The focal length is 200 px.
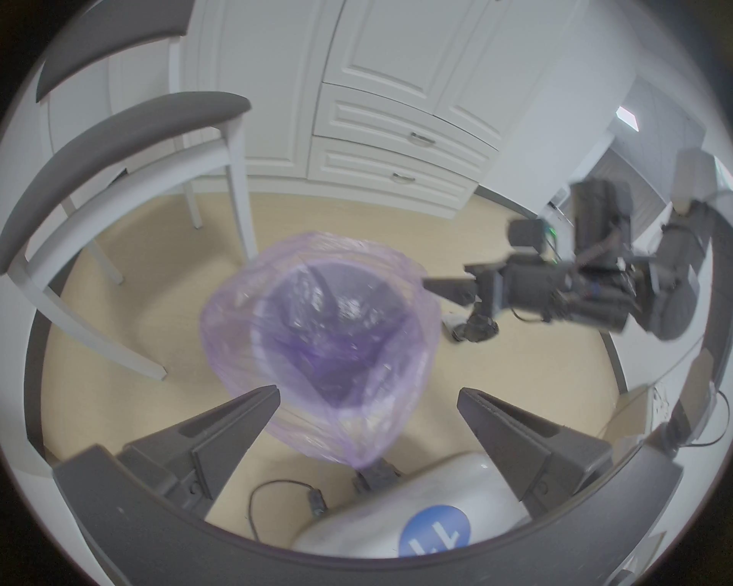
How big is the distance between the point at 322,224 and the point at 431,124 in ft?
1.833

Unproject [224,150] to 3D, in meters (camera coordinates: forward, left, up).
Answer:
(0.196, 0.194, 0.197)

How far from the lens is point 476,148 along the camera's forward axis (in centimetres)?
65.7

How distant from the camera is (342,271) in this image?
0.315 meters

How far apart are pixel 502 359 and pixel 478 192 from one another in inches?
57.89

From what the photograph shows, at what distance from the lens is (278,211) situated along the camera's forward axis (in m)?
0.682

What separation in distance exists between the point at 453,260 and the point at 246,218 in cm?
79.2

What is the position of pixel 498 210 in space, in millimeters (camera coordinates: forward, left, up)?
(1467, -1161, 740)

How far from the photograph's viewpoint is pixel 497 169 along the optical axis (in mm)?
1256

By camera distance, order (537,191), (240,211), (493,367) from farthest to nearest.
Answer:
(537,191) > (493,367) > (240,211)

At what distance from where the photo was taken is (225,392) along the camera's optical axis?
13.62 inches

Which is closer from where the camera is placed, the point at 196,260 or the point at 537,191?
the point at 196,260

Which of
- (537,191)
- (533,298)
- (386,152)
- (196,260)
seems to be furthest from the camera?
(537,191)

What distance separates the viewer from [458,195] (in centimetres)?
87.7

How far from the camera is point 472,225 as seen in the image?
42.98 inches

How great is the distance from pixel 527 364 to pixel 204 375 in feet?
3.542

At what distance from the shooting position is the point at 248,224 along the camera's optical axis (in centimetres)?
32.1

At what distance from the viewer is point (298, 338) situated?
0.295m

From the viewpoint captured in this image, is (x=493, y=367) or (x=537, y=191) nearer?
(x=493, y=367)

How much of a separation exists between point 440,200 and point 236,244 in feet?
2.982

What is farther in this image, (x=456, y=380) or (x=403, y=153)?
(x=403, y=153)

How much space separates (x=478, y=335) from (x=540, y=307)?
1.213ft

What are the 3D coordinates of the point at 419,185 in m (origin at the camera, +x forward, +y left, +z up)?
(0.805, -0.239, 0.490)
